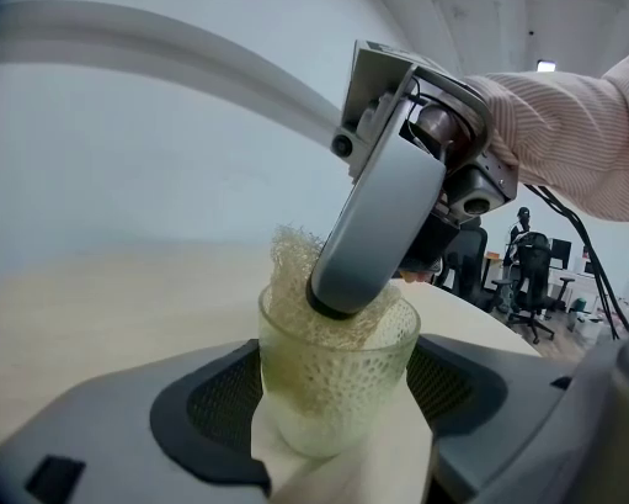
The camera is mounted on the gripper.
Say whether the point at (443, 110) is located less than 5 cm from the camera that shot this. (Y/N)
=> N
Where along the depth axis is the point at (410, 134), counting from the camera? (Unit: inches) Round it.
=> 3 in
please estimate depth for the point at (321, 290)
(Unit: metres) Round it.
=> 0.07 m
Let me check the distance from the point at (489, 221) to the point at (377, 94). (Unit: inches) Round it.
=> 147 in
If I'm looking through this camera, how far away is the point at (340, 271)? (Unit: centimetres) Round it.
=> 6 cm
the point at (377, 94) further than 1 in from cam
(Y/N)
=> Y
